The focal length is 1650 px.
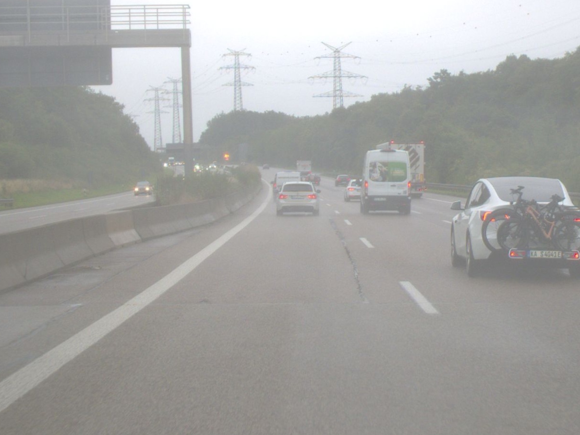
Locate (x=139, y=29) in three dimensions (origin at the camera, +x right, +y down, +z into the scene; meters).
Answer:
(-5.85, -7.29, 64.24)

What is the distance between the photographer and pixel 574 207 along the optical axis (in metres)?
23.8

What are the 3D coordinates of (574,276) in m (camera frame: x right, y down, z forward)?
(4.03, 0.83, 23.23)

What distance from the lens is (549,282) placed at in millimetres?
23277

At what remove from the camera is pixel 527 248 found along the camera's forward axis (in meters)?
23.9

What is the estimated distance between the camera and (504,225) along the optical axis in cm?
2411

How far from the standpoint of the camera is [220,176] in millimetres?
60314

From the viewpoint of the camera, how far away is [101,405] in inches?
448

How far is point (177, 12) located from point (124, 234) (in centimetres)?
2831

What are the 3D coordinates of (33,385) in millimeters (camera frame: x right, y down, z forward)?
(-1933, 1259, 12464)

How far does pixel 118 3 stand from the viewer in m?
65.9

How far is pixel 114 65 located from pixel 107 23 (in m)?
1.67

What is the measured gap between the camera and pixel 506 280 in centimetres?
2347

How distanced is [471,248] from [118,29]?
43.7 meters

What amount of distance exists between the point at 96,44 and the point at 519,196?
1665 inches

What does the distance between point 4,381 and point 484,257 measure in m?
12.1

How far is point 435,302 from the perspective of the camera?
68.7ft
